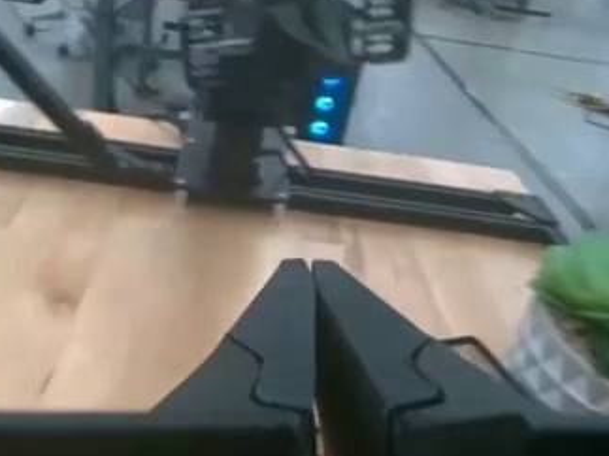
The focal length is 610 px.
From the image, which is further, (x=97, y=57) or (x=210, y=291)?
(x=97, y=57)

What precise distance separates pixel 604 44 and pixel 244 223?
211.29 inches

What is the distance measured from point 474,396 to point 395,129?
3.16 metres

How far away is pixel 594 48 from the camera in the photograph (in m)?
5.01

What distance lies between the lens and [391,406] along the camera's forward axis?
62 mm

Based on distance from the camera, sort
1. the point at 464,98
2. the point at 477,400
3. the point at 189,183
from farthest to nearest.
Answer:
the point at 464,98 → the point at 189,183 → the point at 477,400

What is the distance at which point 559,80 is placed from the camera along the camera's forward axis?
4.51 meters

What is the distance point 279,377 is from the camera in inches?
2.59

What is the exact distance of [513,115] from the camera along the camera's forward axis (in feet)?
12.57

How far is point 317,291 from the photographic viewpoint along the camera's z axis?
9.2 cm

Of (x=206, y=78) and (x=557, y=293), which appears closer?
(x=557, y=293)

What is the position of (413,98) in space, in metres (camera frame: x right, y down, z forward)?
(0.626, -0.754, 3.604)

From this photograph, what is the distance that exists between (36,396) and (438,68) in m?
4.12

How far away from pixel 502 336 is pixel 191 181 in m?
0.34

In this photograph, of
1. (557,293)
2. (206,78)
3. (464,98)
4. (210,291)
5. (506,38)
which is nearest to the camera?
(557,293)

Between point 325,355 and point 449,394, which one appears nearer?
point 449,394

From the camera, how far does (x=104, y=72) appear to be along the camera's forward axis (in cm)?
195.4

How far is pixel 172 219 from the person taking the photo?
2.050 ft

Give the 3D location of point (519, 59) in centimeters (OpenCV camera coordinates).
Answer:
(165.2, -131.3, 485.6)

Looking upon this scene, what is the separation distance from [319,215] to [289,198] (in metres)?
0.04

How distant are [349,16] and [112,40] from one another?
1641 mm

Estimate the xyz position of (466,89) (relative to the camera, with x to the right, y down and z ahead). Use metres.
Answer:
(1.060, -0.921, 4.127)

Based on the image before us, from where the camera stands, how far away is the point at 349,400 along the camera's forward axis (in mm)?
76
